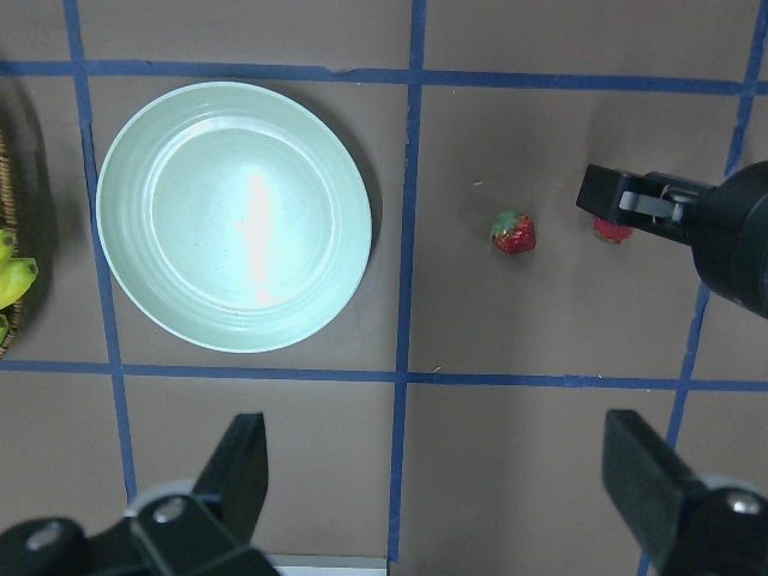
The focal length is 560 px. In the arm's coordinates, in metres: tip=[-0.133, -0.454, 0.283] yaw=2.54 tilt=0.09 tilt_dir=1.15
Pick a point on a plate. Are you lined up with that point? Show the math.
Plate: pixel (233, 210)
Spot straight below the gripper: (410, 228)
Gap right in the image ≈ -0.133 m
Gap up in the image ≈ 0.017 m
Image right, in the arm's axes = (cos(yaw), sin(yaw)) = (cos(2.54), sin(2.54)) = (-0.824, 0.566)
Image up, in the arm's axes = (-sin(yaw), cos(yaw)) = (-0.566, -0.824)
Move = gap right × image right + gap up × image up = -0.133 × (-0.824, 0.566) + 0.017 × (-0.566, -0.824) = (0.100, -0.089) m
Goal = tip + move = (-0.133, -0.454) + (0.100, -0.089) = (-0.033, -0.543) m
Length of the move = √(0.100² + (-0.089)²) = 0.134 m
Lined up (within 0.02 m)? 0.134 ≥ 0.02, so no
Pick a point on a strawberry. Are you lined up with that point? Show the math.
Strawberry: pixel (513, 234)
Spot straight below the gripper: (410, 228)
Gap right in the image ≈ 0.074 m
Gap up in the image ≈ 0.000 m
Image right, in the arm's axes = (cos(yaw), sin(yaw)) = (cos(2.54), sin(2.54)) = (-0.824, 0.566)
Image up, in the arm's axes = (-sin(yaw), cos(yaw)) = (-0.566, -0.824)
Move = gap right × image right + gap up × image up = 0.074 × (-0.824, 0.566) + 0.000 × (-0.566, -0.824) = (-0.061, 0.042) m
Goal = tip + move = (-0.133, -0.454) + (-0.061, 0.042) = (-0.194, -0.412) m
Length of the move = √((-0.061)² + 0.042²) = 0.074 m
Lined up (within 0.02 m)? 0.074 ≥ 0.02, so no
